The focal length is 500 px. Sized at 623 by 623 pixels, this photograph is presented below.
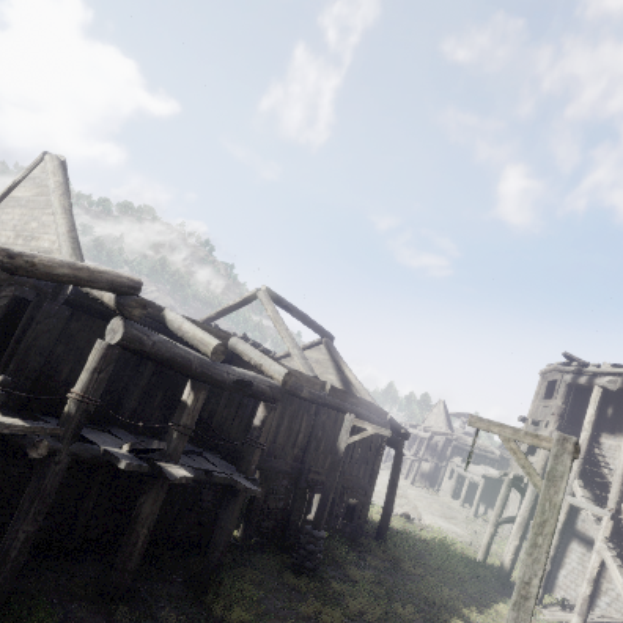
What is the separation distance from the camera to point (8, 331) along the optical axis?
38.0 feet

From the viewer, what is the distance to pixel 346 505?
19153 mm

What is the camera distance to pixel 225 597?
34.1 ft

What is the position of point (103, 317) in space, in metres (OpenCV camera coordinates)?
(-4.57, 0.16, 11.05)

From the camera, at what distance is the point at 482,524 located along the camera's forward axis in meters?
33.2

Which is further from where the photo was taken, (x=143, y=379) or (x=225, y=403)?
(x=225, y=403)

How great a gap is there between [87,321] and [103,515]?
450 centimetres

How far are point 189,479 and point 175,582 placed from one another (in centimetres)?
341

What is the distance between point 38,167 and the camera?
567 inches

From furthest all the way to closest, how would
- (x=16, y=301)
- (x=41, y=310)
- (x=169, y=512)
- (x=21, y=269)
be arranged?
(x=169, y=512) > (x=16, y=301) > (x=41, y=310) > (x=21, y=269)

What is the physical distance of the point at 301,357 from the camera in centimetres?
1834

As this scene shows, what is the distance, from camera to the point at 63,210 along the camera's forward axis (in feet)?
40.7

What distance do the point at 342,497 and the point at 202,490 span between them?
708 centimetres

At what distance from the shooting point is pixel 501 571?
2167cm

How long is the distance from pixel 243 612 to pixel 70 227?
9.42m

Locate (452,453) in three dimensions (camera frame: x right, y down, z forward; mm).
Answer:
(13644, 13984, 48300)

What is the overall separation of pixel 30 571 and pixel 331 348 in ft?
52.3

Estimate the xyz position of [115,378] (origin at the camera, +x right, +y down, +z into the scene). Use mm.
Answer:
(-4476, 1563, 11455)

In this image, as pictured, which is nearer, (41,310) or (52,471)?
(52,471)

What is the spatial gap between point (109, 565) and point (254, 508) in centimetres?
522

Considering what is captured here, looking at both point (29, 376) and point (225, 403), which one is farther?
point (225, 403)

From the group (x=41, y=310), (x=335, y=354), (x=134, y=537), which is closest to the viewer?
(x=134, y=537)

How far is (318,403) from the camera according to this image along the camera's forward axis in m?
17.2
